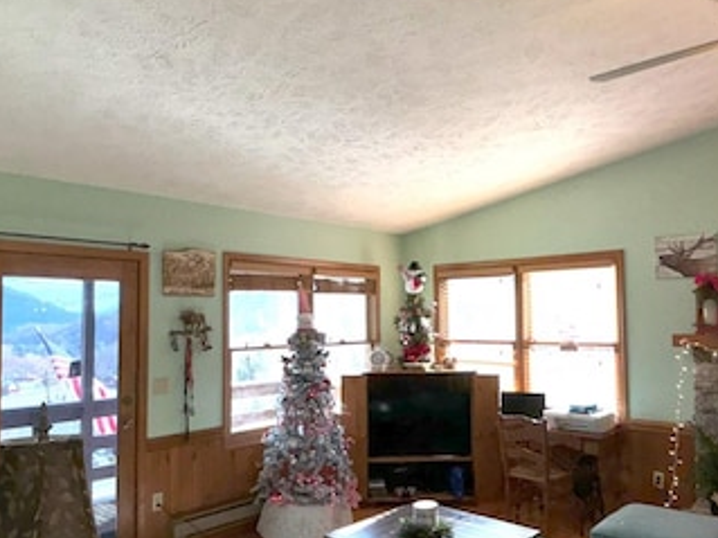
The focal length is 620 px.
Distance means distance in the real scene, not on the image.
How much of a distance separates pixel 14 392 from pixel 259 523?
1950 mm

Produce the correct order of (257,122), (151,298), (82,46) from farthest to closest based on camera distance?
(151,298) > (257,122) > (82,46)

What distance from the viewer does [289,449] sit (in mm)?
4544

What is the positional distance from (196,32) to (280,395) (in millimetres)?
2956

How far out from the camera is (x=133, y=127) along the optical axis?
342cm

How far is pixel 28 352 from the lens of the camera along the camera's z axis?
378cm

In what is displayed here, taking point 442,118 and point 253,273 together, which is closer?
point 442,118

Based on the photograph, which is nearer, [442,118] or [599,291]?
[442,118]

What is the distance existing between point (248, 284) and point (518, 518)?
2.81m

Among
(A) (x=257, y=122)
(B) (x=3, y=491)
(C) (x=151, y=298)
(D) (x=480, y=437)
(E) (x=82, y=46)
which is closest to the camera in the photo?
(B) (x=3, y=491)

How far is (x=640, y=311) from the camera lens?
4.79m

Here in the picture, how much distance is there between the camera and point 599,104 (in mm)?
3821

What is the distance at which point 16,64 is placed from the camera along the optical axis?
2699 mm

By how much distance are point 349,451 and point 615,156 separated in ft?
10.5

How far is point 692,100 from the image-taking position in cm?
396

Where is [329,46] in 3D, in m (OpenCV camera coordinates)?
(-0.13, -1.00, 2.86)

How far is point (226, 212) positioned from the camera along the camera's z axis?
4.84m

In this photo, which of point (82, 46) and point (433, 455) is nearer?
point (82, 46)

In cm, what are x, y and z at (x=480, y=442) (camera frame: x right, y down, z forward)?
(105, 150, 526)

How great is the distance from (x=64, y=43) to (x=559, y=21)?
2147 millimetres

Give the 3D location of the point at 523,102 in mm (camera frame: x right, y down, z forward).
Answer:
(970, -970, 3670)

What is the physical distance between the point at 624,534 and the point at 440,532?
0.98 metres

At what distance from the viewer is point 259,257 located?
16.5ft
